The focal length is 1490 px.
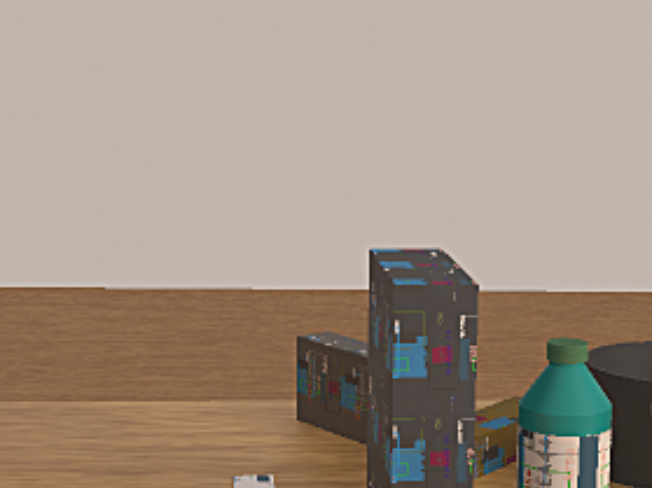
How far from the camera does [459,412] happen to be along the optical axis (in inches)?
41.24

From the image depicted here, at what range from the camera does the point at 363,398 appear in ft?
4.449

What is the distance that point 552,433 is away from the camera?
105.3 centimetres

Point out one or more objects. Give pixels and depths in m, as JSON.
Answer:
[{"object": "bottle", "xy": [564, 449], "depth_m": 1.052}]

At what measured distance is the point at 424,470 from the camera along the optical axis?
1.052 m

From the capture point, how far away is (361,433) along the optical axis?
136.3 centimetres

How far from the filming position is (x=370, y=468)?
118.9 centimetres
